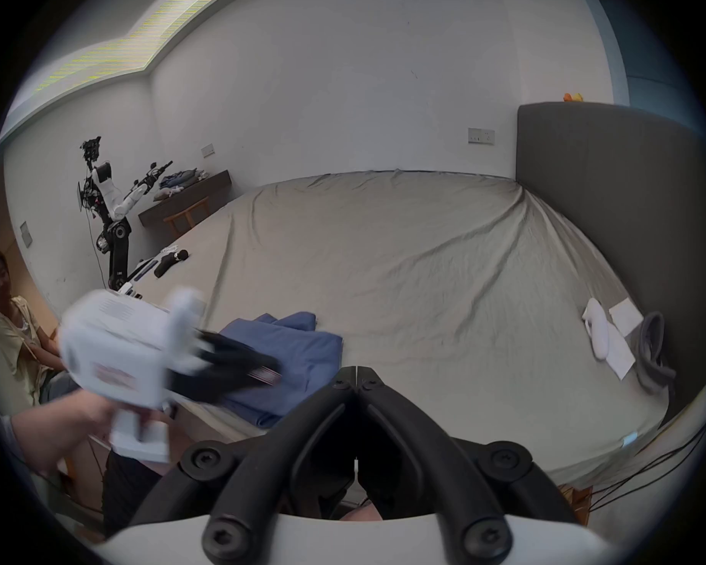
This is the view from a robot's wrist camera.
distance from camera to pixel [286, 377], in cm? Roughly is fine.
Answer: It's 30 centimeters away.
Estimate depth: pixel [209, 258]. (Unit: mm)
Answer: Close to 698 millimeters.
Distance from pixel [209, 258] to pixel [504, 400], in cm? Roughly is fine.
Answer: My estimate is 92 centimeters.
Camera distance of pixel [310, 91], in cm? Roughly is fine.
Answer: The camera is 105 centimeters from pixel [310, 91].
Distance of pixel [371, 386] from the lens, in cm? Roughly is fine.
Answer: About 9 centimeters.
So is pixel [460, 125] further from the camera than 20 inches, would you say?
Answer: yes
